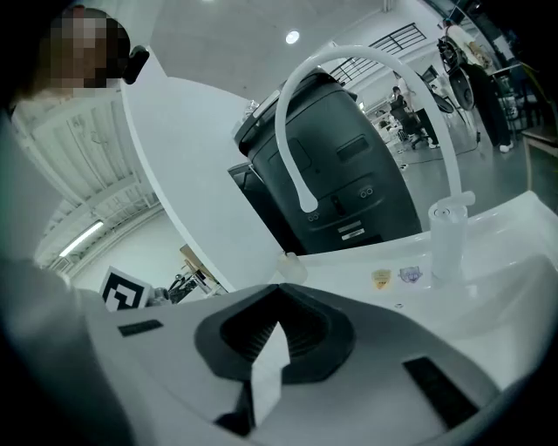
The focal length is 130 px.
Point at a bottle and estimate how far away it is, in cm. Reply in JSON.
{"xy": [292, 267], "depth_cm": 34.3}
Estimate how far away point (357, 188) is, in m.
0.44
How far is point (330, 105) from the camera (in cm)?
36.1
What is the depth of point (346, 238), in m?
0.53
